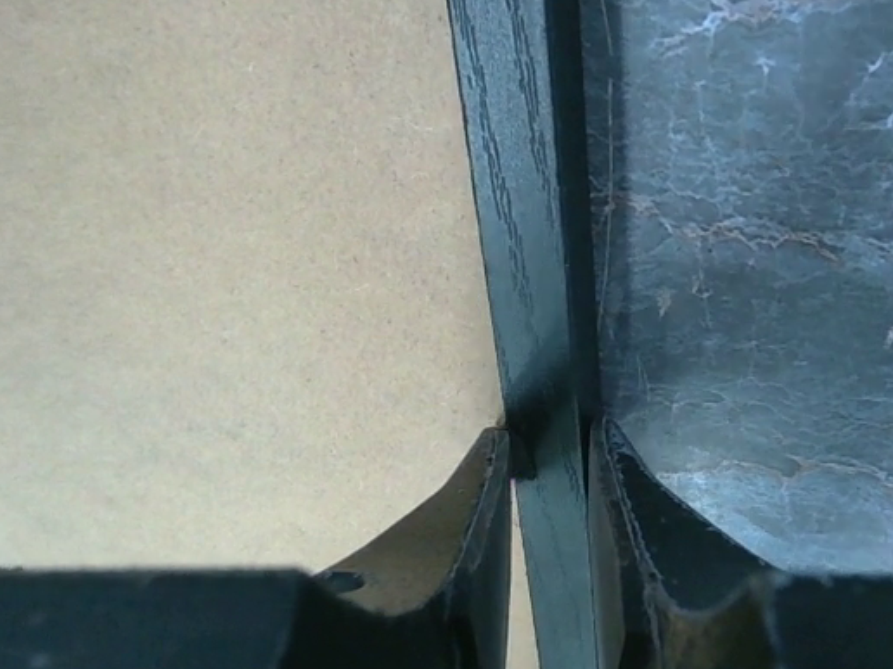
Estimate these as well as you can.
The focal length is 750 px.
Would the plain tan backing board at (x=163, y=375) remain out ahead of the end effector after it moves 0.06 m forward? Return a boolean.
false
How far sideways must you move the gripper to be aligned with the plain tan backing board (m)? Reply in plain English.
Probably 0.092 m to the left.
